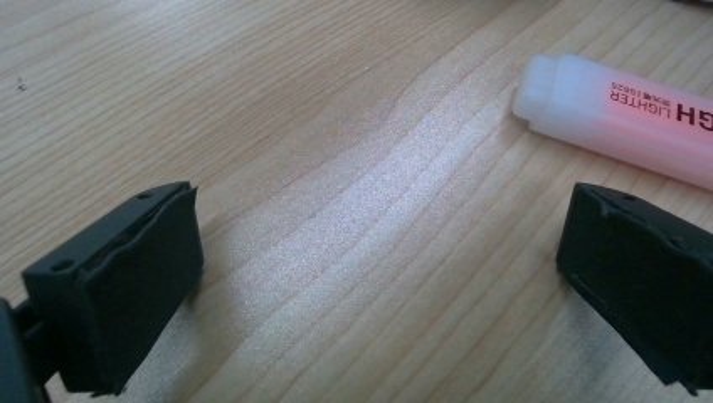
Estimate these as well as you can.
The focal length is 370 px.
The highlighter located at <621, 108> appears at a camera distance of ten centimetres.
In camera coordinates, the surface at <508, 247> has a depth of ten centimetres.
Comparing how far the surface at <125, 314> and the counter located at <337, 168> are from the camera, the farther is the counter located at <337, 168>.
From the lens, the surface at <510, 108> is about twelve centimetres away.
